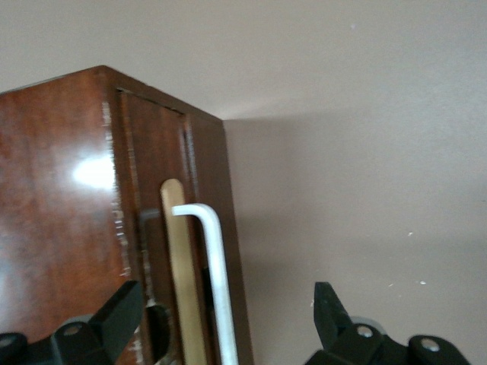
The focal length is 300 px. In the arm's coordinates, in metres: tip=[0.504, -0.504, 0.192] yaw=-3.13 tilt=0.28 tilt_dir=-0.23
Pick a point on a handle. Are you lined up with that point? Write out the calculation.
Handle: at (203, 212)
Spot straight below the gripper: (282, 232)
Offset right in the picture ≈ -0.032 m
Offset up in the picture ≈ 0.042 m
Picture right, in the arm's axes = (cos(yaw), sin(yaw)) = (cos(-3.13), sin(-3.13)) = (-1.000, -0.012)
Picture up, in the arm's axes = (-sin(yaw), cos(yaw)) = (0.012, -1.000)
Move = offset right × picture right + offset up × picture up = -0.032 × (-1.000, -0.012) + 0.042 × (0.012, -1.000) = (0.033, -0.042) m
Target = tip + move = (0.504, -0.504) + (0.033, -0.042) = (0.537, -0.546) m
Distance to move = √(0.033² + (-0.042)²) = 0.053 m
Lined up (within 0.02 m)? 0.053 ≥ 0.02, so no
